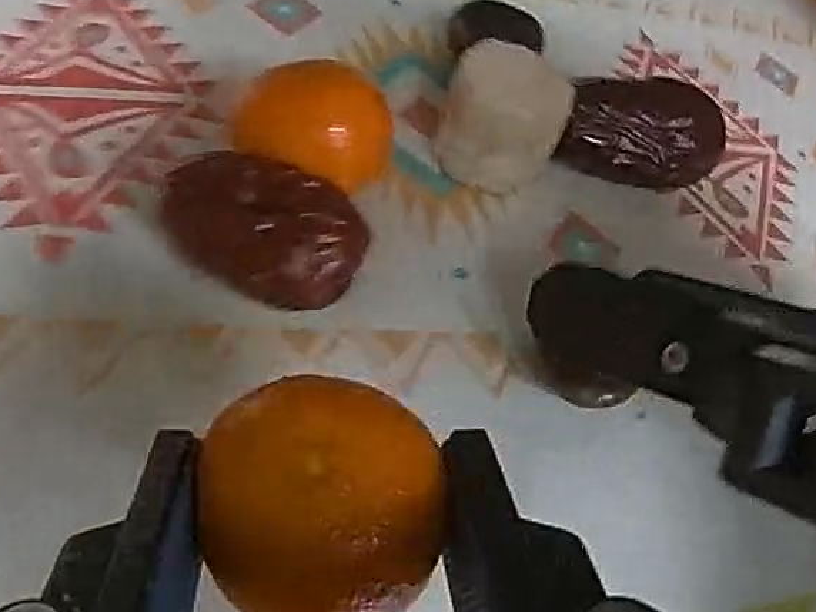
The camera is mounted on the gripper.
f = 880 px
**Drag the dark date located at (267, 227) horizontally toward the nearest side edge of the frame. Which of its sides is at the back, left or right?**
right

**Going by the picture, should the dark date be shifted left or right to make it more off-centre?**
left

